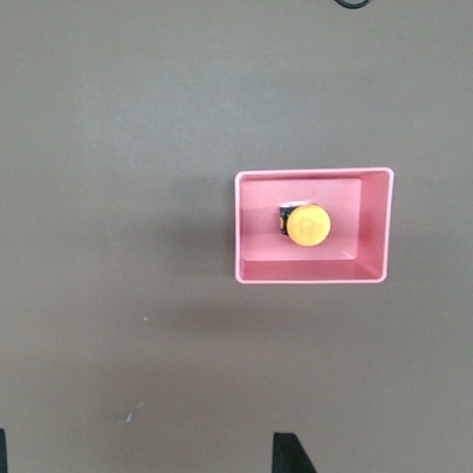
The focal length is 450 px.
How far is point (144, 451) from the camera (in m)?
0.587
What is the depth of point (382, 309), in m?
0.514
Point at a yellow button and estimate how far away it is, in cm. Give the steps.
Location: (307, 225)
Opposite edges: (287, 225), (330, 225)
Size in pixels = 330 − 287 = 43 px
Real size ≈ 4.0 cm
Depth = focal length × real size / size in pixels = 450 × 4.0 / 43 = 41.9 cm
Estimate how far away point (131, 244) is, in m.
0.527
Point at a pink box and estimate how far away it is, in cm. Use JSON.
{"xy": [354, 194], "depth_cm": 48.7}
